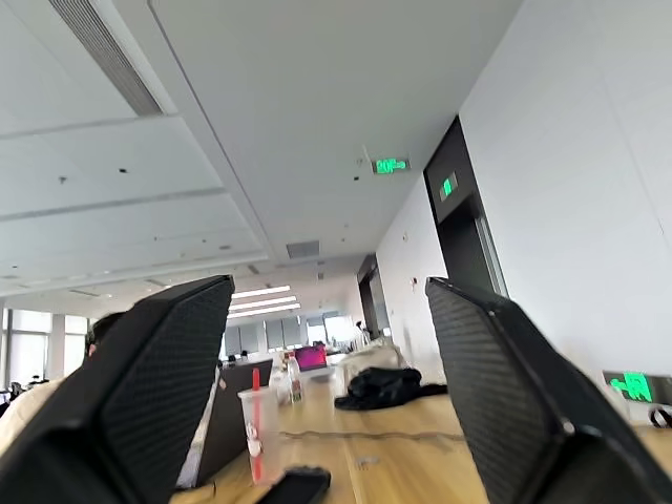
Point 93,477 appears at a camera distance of 0.05 m.
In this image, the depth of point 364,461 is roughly 0.67 m.
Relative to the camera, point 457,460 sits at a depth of 0.61 m.
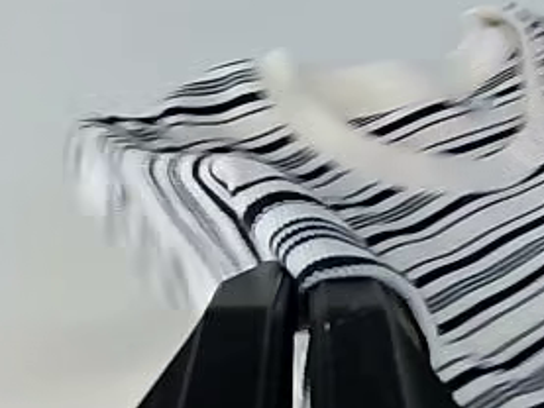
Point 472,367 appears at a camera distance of 0.16 m.
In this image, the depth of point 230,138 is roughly 0.19 m.
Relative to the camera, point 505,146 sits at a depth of 0.22 m.
